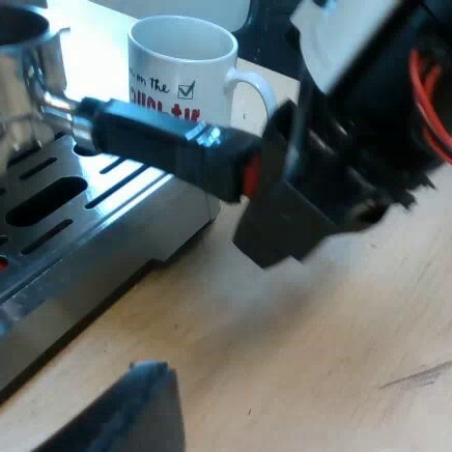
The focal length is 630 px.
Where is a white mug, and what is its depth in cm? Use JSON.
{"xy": [181, 67], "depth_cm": 45.3}
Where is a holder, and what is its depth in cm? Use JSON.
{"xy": [21, 73], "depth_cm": 28.6}
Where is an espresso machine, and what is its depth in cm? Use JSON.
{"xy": [41, 306], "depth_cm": 31.6}
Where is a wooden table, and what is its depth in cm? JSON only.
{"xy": [415, 332], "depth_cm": 42.1}
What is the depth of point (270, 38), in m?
1.154
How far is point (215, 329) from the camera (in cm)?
39.1
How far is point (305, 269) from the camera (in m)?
0.450
